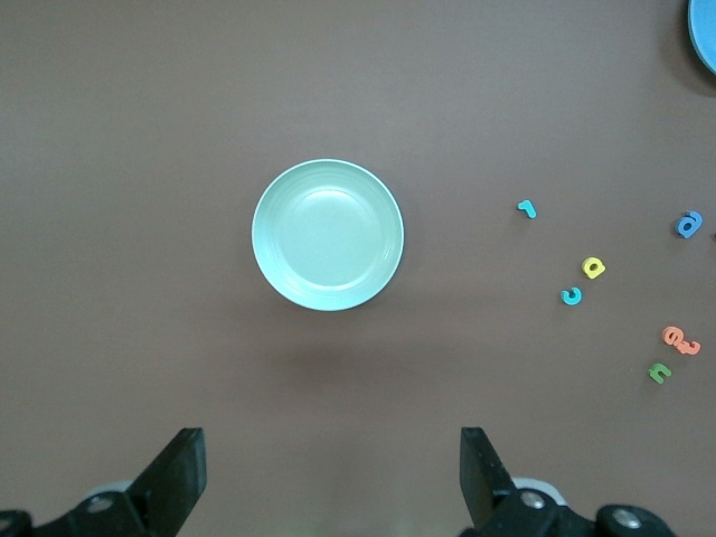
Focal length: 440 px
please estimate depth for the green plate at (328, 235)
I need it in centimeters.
About 58.4 centimeters.
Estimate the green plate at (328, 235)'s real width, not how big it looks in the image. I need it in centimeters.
About 19.7 centimeters.
